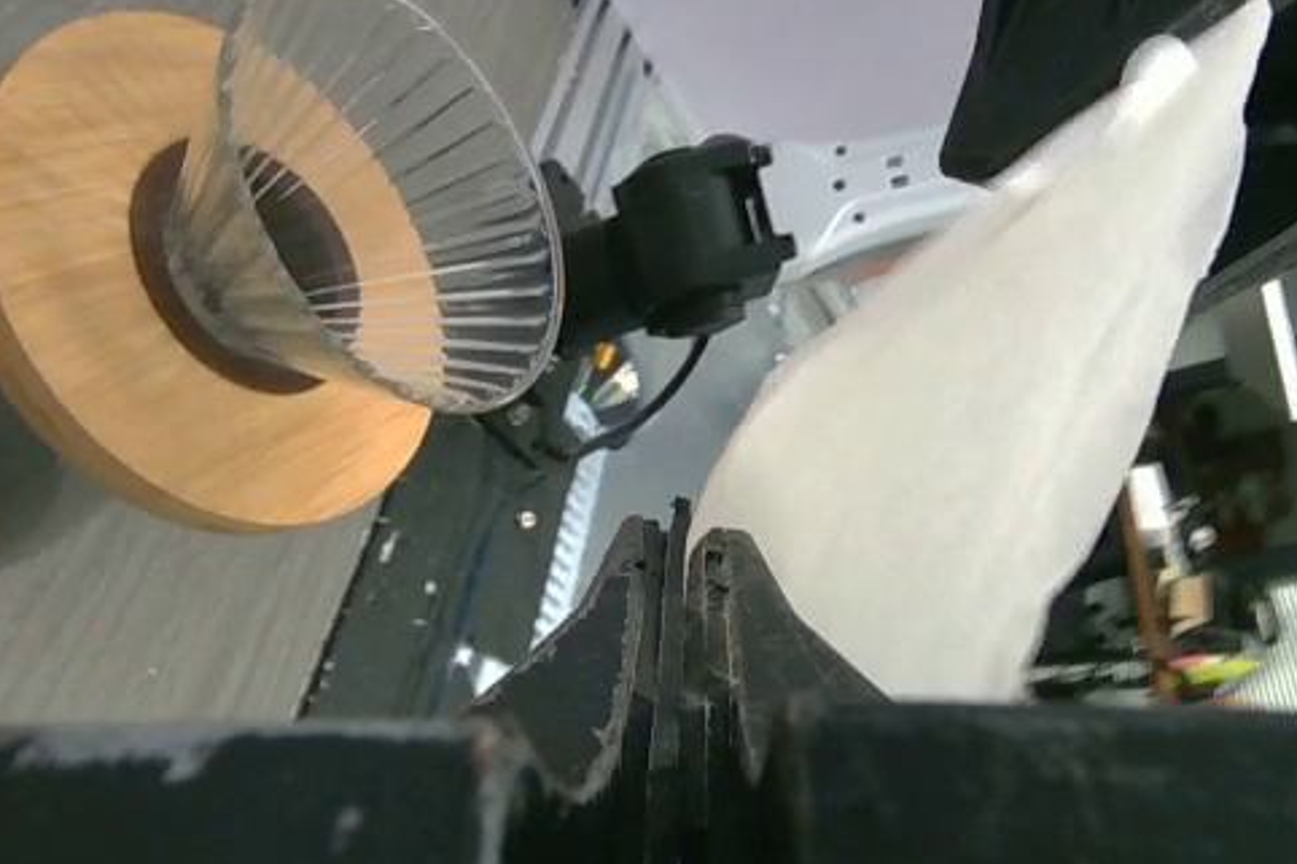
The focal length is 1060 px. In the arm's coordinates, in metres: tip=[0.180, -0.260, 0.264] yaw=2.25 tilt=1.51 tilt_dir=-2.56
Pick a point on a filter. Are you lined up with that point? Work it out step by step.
Filter: pixel (1005, 405)
Spot straight below the gripper: (686, 538)
Gap right in the picture: about 0.013 m
Gap up in the picture: about 0.014 m
Picture right, in the arm's axes = (cos(yaw), sin(yaw)) = (cos(2.25), sin(2.25)) = (-0.628, 0.778)
Picture up, in the arm's axes = (-sin(yaw), cos(yaw)) = (-0.778, -0.628)
Move = gap right * picture right + gap up * picture up = 0.013 * (-0.628, 0.778) + 0.014 * (-0.778, -0.628) = (-0.019, 0.001) m
Goal = tip + move = (0.180, -0.260) + (-0.019, 0.001) = (0.161, -0.259) m
Length of the move = sqrt((-0.019)^2 + 0.001^2) = 0.019 m
Lined up (within 0.02 m)? 0.019 < 0.02, so yes
